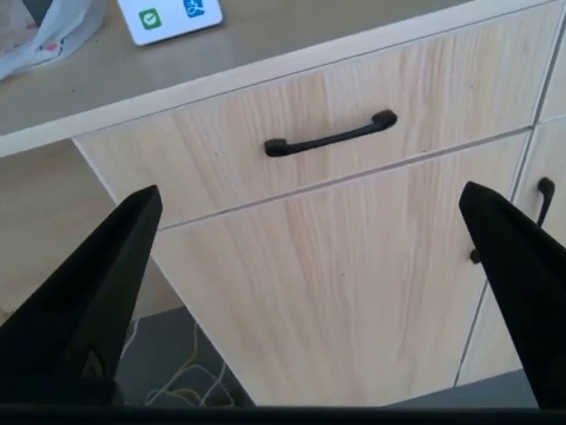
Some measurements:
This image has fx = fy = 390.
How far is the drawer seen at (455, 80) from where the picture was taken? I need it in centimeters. Around 38.2cm
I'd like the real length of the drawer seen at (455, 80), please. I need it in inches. Around 18.2in
